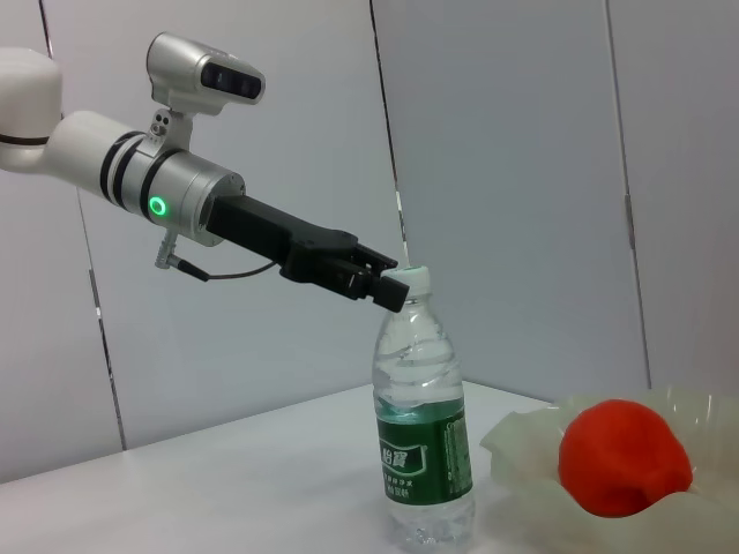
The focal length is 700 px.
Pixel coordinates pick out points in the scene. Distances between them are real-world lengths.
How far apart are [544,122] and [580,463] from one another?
357mm

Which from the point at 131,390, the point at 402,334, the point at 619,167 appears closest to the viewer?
the point at 402,334

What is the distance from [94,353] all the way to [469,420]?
1.407ft

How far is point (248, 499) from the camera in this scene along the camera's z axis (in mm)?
607

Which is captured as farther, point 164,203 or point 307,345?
point 307,345

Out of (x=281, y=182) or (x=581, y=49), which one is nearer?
(x=581, y=49)

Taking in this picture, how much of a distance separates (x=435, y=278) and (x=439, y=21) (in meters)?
0.317

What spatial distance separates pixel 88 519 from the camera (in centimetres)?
61.2

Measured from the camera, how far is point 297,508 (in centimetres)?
57.1

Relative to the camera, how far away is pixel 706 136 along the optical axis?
1.759ft

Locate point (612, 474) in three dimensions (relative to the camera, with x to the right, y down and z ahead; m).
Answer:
(0.151, 0.126, 0.452)

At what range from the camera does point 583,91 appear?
25.15 inches

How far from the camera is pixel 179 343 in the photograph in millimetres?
843

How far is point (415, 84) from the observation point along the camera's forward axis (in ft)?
2.905

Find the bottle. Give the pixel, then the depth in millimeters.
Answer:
(426,451), 442 millimeters

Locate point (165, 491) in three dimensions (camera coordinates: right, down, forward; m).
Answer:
(-0.197, 0.198, 0.655)

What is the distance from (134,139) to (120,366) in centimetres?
40.4

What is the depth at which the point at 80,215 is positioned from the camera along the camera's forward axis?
2.604 feet
